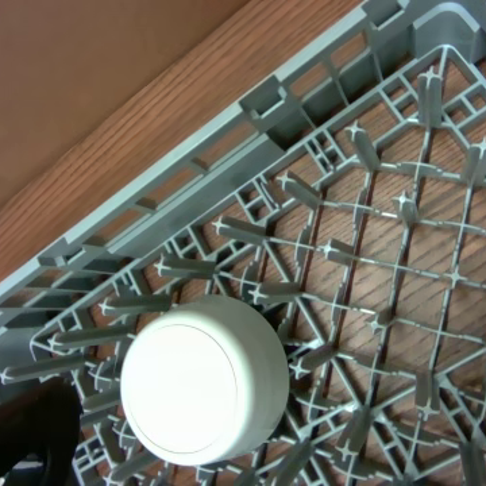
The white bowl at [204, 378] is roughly 0.11 meters across.
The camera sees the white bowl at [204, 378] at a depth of 0.27 meters.
